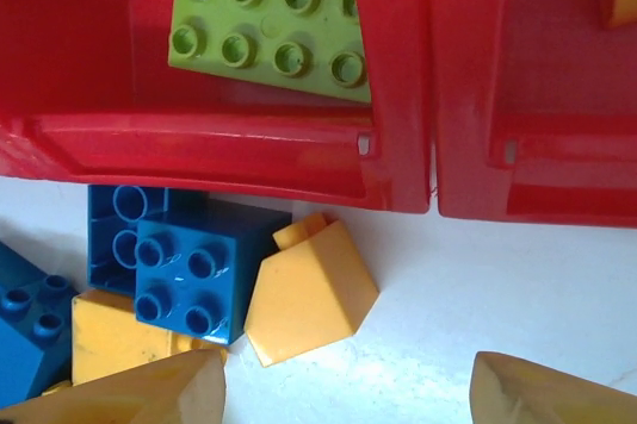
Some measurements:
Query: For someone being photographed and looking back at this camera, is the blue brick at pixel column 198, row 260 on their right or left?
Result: right
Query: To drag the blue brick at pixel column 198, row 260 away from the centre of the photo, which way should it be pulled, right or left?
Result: left
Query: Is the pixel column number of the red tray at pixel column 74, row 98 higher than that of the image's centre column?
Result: no
